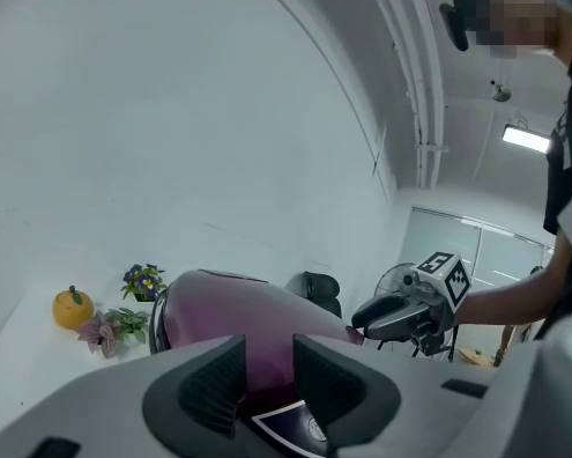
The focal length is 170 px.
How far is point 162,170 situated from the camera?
1.330ft

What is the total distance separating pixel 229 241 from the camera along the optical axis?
0.601 meters

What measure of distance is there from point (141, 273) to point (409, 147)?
3.809 metres

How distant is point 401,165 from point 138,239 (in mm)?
3625

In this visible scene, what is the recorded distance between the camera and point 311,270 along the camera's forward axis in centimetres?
106.9

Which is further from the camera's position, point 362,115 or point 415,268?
point 362,115

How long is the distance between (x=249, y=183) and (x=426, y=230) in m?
2.970

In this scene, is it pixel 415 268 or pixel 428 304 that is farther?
pixel 415 268

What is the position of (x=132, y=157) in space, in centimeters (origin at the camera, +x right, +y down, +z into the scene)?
(-38.5, -19.5, 34.1)

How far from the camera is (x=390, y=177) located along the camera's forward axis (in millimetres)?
2309

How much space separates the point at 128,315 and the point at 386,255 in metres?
2.959

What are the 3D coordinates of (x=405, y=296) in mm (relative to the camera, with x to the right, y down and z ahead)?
(200, 107, 249)

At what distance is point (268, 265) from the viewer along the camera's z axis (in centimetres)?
77.1

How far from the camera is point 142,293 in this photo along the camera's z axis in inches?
13.28

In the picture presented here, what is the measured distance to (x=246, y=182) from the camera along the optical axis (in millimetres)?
620

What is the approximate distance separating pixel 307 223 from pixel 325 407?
0.900 m

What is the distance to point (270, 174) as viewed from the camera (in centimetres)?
69.8

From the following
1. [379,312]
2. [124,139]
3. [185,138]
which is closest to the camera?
[379,312]

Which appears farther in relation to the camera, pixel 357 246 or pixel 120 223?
pixel 357 246

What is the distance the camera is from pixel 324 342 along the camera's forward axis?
0.284 ft

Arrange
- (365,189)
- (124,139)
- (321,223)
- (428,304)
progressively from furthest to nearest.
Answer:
(365,189) > (321,223) > (124,139) > (428,304)

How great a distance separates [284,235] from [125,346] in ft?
2.344

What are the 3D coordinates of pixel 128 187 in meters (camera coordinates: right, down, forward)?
(-0.396, -0.117, 0.346)
